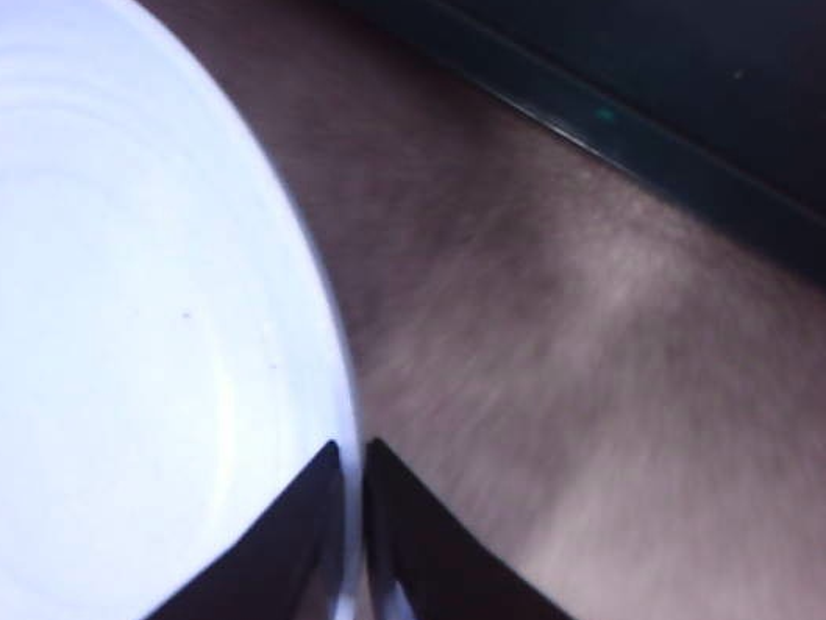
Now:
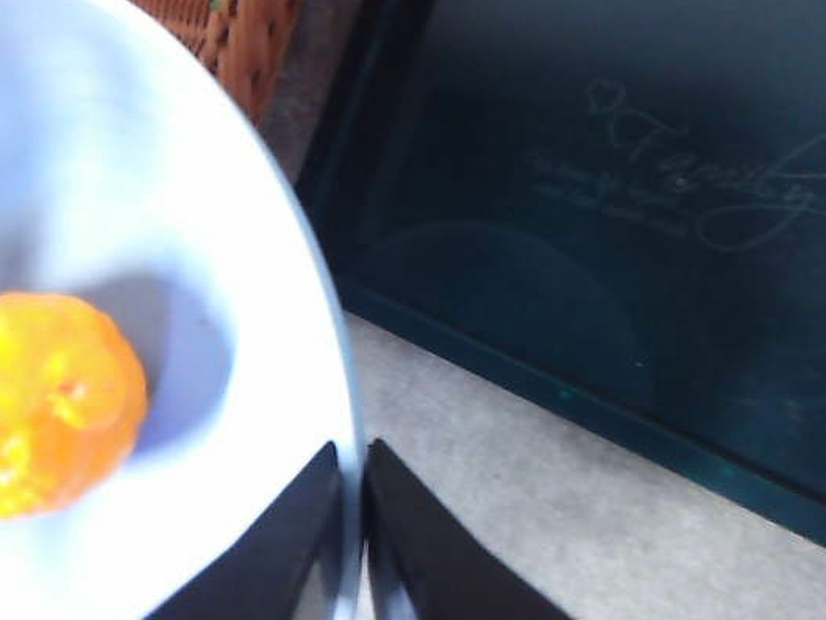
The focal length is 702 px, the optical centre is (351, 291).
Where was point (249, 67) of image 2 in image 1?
out of view
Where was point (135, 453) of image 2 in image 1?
out of view
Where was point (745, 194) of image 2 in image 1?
out of view
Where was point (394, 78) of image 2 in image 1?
out of view
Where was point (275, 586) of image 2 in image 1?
on the gripper
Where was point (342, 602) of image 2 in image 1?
moved
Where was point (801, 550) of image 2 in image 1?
out of view
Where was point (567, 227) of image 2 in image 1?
out of view
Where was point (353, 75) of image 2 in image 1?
out of view
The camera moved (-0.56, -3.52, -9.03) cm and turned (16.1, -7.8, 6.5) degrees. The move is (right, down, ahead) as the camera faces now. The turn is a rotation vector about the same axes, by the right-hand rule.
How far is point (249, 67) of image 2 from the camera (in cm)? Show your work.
In image 1: out of view, so can't triangulate
Depth: about 25.9 cm
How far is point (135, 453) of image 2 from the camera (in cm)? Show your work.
In image 1: out of view, so can't triangulate
Depth: about 16.4 cm
